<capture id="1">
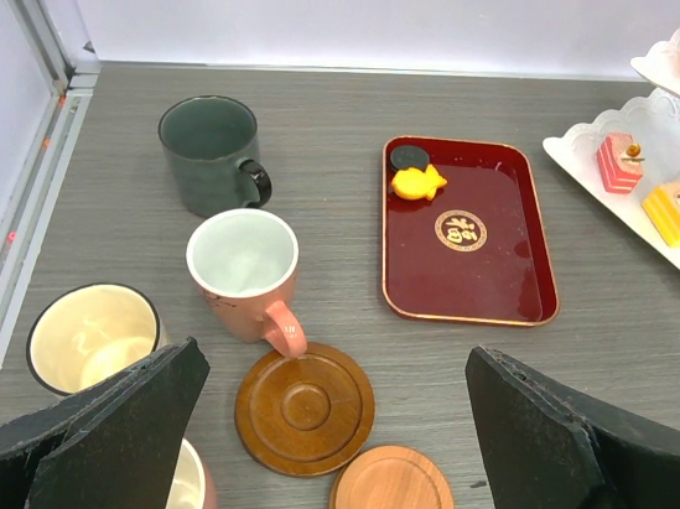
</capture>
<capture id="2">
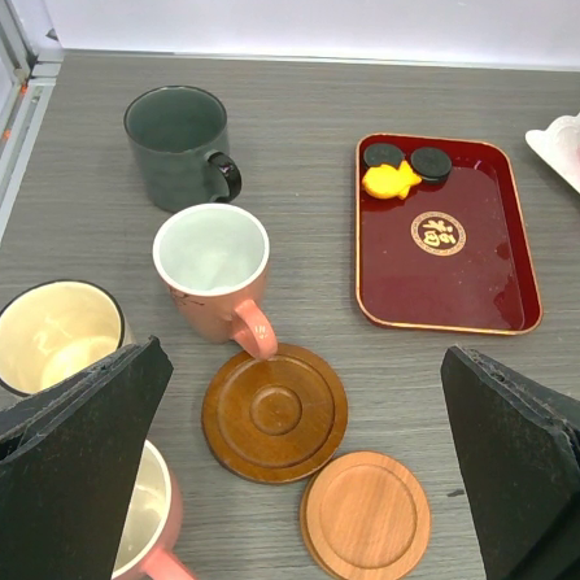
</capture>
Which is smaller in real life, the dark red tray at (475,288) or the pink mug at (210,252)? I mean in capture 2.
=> The pink mug
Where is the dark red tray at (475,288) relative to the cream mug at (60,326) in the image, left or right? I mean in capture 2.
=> Right
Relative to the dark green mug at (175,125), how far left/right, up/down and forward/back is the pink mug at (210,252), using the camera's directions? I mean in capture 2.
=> 2.0 inches to the right, 5.1 inches down, 3.2 inches back
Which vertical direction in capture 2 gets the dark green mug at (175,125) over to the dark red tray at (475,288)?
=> Down
